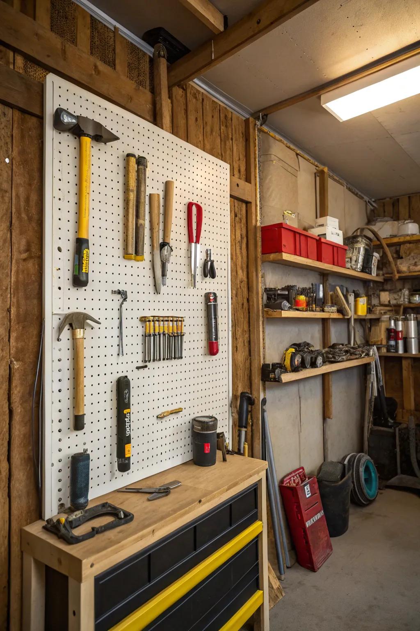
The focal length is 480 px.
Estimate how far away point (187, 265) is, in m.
1.496
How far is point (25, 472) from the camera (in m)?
1.132
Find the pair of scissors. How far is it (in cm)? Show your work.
Location: (194, 239)
Opposite edges: (194, 201), (194, 286)
Span in pixels = 286 − 201 = 85 px
Real span ≈ 26.4 cm
Distance = focal length × real span ÷ span in pixels = 480 × 26.4 ÷ 85 = 149.1 cm
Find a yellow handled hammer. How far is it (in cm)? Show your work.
Location: (84, 180)
Opposite edges: (82, 116), (83, 286)
Span in pixels = √((83 − 82)² + (286 − 116)²) = 170 px
Real span ≈ 41.0 cm
Distance = focal length × real span ÷ span in pixels = 480 × 41.0 ÷ 170 = 115.8 cm
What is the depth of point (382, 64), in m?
1.620
